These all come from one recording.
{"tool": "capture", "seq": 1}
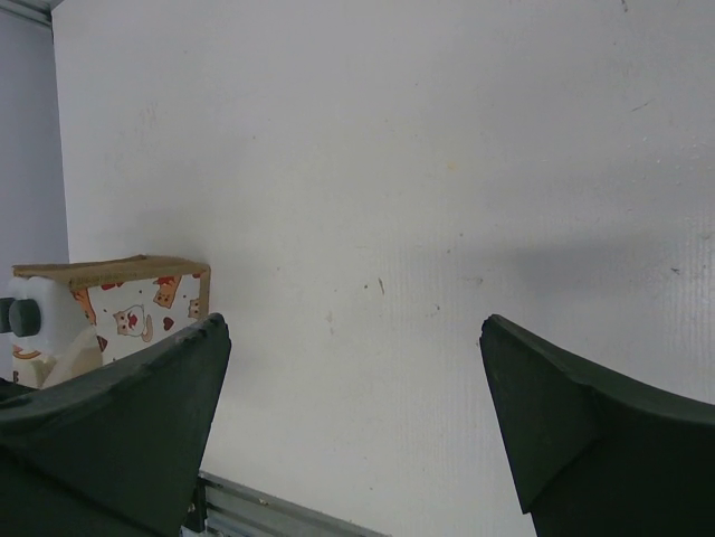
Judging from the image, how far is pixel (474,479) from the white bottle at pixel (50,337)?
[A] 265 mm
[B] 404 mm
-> B
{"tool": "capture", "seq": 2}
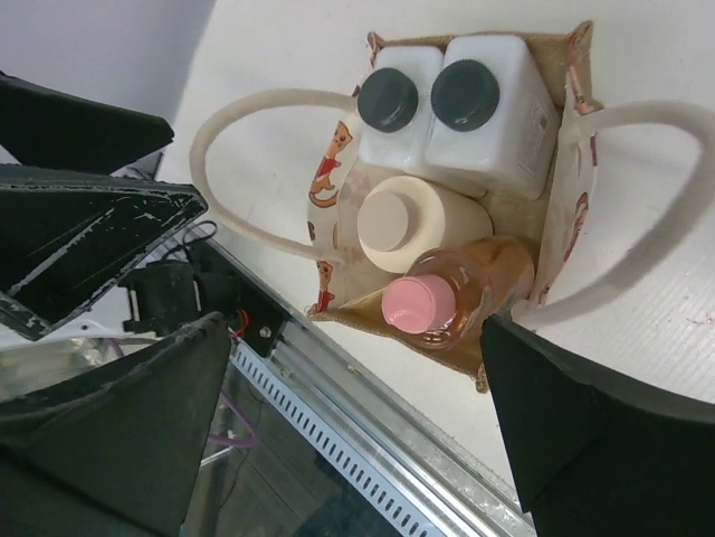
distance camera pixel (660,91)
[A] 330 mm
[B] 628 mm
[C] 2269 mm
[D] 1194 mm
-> A
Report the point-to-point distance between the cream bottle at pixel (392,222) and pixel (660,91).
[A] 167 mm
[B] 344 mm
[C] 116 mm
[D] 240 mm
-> D
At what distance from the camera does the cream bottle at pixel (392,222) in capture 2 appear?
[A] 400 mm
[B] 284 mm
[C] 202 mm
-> B
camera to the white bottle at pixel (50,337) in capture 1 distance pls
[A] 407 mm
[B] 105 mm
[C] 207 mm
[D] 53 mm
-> A
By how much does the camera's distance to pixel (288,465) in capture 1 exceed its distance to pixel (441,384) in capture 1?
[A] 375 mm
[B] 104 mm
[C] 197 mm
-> B
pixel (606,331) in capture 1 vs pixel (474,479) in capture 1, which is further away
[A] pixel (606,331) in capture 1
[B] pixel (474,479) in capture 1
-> B
